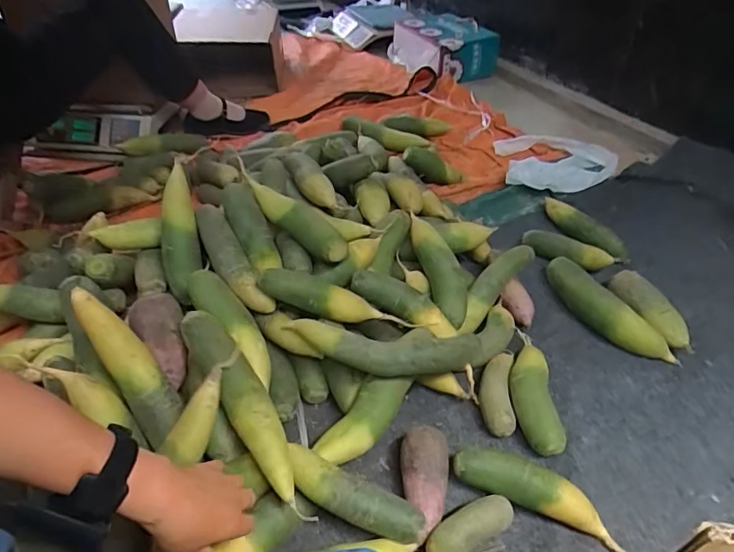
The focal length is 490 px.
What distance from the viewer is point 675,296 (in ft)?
3.172

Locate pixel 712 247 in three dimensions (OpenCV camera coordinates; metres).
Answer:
(0.767, -0.063, 1.073)

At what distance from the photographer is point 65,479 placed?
36.2 centimetres

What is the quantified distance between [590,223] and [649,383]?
41.3 cm

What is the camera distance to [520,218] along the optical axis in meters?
1.193

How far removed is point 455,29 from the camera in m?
1.979

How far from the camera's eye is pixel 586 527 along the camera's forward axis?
0.602 m

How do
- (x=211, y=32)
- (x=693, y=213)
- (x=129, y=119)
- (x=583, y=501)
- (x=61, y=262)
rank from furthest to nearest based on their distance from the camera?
1. (x=211, y=32)
2. (x=129, y=119)
3. (x=693, y=213)
4. (x=61, y=262)
5. (x=583, y=501)

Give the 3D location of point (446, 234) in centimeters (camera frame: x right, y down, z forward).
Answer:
(15.4, -8.0, 94.9)

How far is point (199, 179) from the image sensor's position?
126.1 cm

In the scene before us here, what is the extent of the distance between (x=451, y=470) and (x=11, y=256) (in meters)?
0.982

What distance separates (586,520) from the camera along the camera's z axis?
0.604 m

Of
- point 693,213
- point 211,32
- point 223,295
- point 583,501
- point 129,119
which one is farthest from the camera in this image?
point 211,32

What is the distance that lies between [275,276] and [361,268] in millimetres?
159

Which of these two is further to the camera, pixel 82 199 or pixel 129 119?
pixel 129 119

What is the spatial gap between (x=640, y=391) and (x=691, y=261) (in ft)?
1.362

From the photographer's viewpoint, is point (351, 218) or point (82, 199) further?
point (82, 199)

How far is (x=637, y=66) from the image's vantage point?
64.00 inches

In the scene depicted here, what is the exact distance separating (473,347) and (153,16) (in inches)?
46.51

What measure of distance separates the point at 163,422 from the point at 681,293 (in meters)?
0.966

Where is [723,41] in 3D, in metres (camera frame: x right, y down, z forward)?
(1.160, -0.763, 1.580)

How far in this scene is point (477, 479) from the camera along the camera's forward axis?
25.37 inches

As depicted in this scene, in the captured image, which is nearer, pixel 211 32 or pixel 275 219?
pixel 275 219
